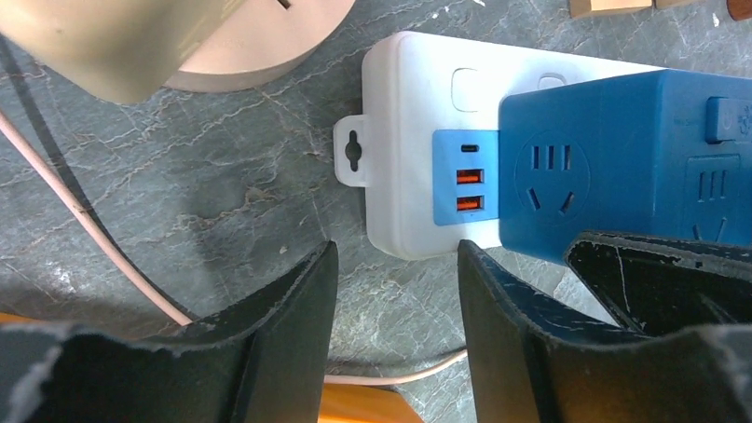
How far apart sideways are the gripper tips and the blue adapter near x=629, y=150, and in what direction? Tell me briefly. 6.3 cm right, more or less.
